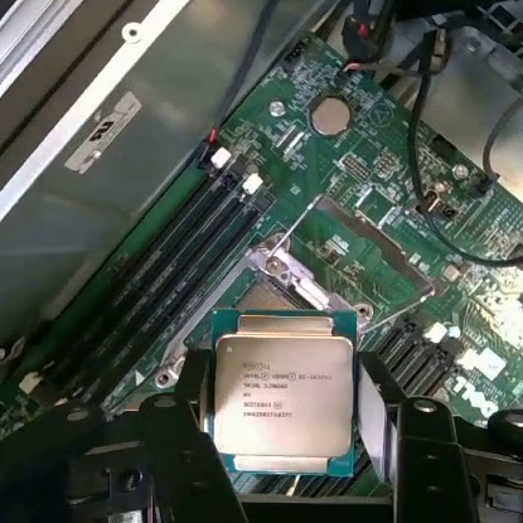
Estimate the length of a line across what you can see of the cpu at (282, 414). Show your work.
Actual size ~ 4.2 cm
Edge pixels: (282, 471), (283, 315)
Apparent size = sqrt((283 - 282)**2 + (471 - 315)**2) = 156 px
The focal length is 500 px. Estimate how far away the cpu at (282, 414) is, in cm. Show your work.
Distance = focal length * actual size / apparent size = 500 * 4.2 / 156 = 13.5 cm
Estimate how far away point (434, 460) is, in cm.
8.1
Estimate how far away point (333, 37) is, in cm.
27.9
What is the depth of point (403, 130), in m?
0.263
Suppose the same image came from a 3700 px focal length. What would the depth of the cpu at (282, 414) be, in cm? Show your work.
Distance = focal length * actual size / apparent size = 3700 * 4.2 / 156 = 99.6 cm
